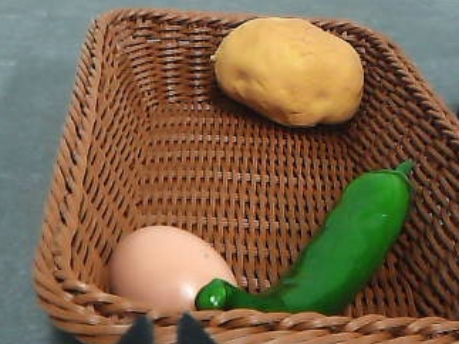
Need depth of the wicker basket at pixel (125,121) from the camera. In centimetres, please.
Maybe 37.2 centimetres.
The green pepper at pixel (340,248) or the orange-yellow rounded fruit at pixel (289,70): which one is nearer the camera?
The green pepper is closest.
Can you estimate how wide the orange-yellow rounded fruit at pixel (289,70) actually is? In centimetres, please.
I'd put it at 6.4 centimetres.
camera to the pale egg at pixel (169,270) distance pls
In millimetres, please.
241 millimetres.
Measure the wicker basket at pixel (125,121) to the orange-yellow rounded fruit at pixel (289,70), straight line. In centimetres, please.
About 10.0 centimetres apart.
